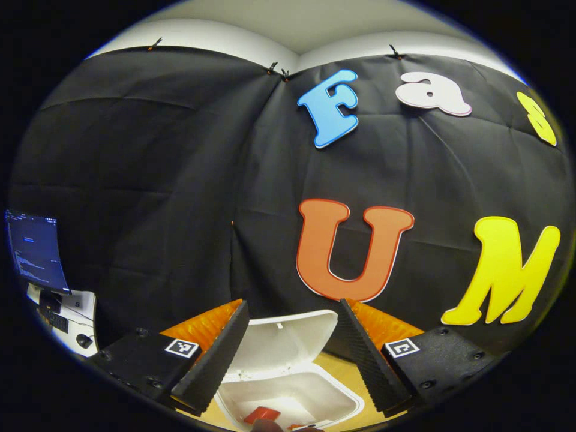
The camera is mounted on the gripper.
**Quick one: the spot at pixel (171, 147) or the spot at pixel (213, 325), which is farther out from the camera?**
The spot at pixel (171, 147).

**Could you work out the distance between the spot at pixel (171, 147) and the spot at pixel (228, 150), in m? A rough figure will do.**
0.22 m.

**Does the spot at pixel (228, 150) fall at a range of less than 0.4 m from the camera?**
No.

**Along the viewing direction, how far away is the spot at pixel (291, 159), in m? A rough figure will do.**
0.62 m.

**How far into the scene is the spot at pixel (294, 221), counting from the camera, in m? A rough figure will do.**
0.57 m.

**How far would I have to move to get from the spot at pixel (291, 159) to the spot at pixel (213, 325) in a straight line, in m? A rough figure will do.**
0.60 m.

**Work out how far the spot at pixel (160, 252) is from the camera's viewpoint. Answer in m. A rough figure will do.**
0.57 m.

